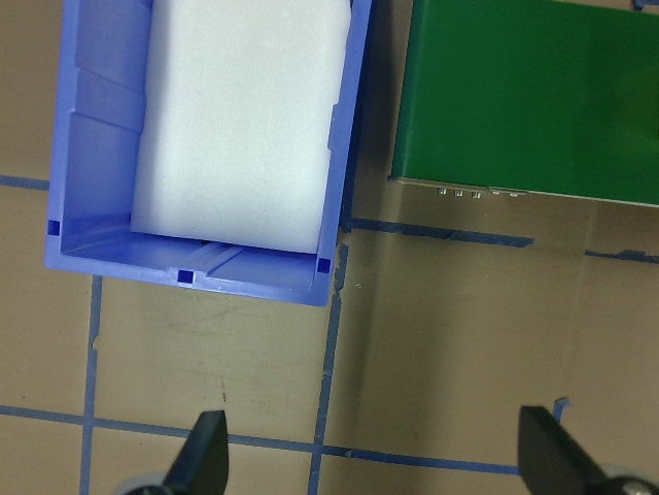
From where this photo was taken, how far away is the spot at 597,98? -> Approximately 14.9 inches
Which is closer: the spot at 377,48, the spot at 635,135? -> The spot at 635,135
Tell me how far into the scene the spot at 237,52 sits, measured from the camera. -> Approximately 16.4 inches
What's the range from the camera to the spot at 459,229? -> Approximately 18.2 inches
What's the depth to the spot at 316,130? -> Approximately 16.7 inches
What depth does the camera see the spot at 382,390 at? -> Approximately 19.2 inches
